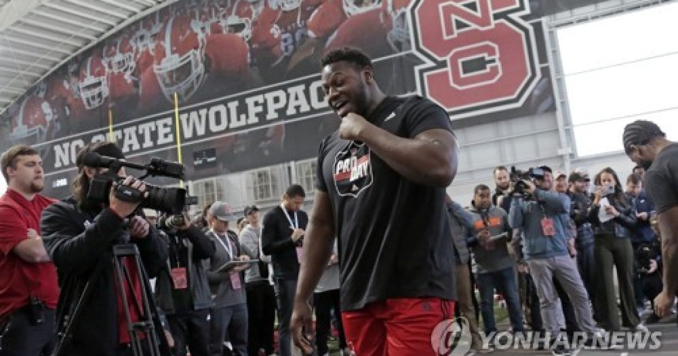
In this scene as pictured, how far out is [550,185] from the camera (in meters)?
4.69

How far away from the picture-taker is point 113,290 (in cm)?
203

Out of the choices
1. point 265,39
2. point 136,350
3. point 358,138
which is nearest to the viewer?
point 358,138

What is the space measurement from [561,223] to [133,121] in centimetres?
1131

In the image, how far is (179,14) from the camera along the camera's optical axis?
1358 centimetres

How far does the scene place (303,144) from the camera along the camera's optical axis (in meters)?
11.4

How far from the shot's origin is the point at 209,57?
12922 mm

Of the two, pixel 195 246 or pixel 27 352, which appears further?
pixel 195 246

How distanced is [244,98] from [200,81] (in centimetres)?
140

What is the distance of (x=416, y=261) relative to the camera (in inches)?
61.1

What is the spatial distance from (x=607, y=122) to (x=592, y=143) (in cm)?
39

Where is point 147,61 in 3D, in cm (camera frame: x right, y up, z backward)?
(-458, 278, -1377)

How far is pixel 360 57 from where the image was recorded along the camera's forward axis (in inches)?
68.1

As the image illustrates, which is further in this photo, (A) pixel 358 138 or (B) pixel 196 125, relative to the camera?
(B) pixel 196 125

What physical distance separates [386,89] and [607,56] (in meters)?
3.72

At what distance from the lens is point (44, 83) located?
15.3 meters

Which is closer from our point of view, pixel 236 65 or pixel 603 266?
pixel 603 266

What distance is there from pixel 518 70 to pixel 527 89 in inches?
14.8

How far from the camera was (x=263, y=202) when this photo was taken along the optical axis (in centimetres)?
1205

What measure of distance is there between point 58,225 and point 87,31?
1431 cm

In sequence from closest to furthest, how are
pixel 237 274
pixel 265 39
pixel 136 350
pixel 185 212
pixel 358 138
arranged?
pixel 358 138 < pixel 136 350 < pixel 185 212 < pixel 237 274 < pixel 265 39

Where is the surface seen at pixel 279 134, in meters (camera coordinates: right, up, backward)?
(-1.21, 0.90, -11.76)

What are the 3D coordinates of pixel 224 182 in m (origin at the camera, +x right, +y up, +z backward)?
(-2.44, -0.10, -12.23)
